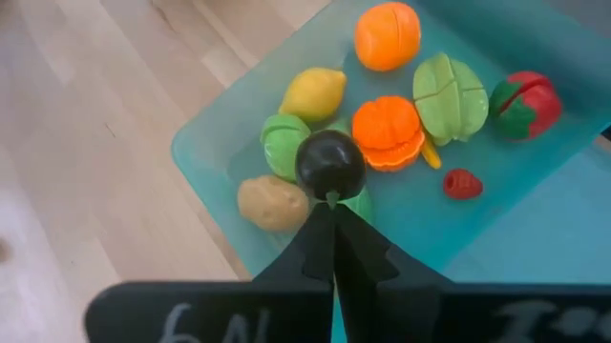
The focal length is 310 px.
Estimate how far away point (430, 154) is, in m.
0.242
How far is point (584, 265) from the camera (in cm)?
20.9
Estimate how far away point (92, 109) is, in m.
0.344
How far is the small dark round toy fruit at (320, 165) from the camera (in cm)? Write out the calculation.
True size ~ 2.6 cm
Endpoints: (296, 165), (364, 165)
Size in pixels = 364 - 296 = 68 px
Depth = focal length * true size / size in pixels = 310 * 2.6 / 68 = 11.9 cm
